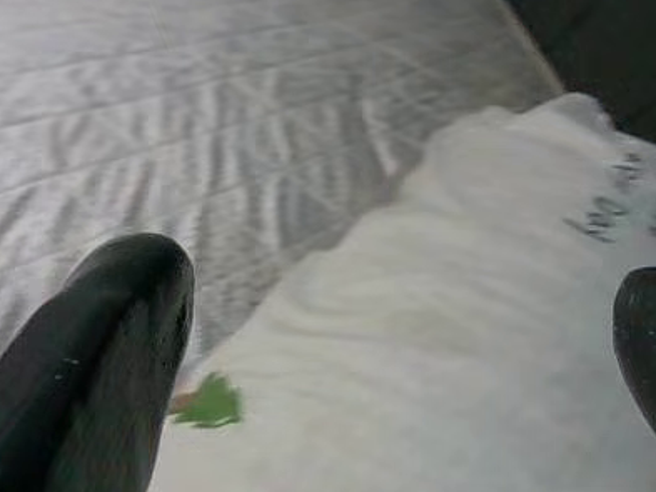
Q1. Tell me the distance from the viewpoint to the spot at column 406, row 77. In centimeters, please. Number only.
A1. 96.6

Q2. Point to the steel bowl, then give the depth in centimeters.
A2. can't see any steel bowl

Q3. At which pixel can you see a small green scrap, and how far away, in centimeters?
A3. column 209, row 407, 35.9 cm

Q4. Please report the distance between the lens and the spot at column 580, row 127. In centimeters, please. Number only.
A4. 57.6

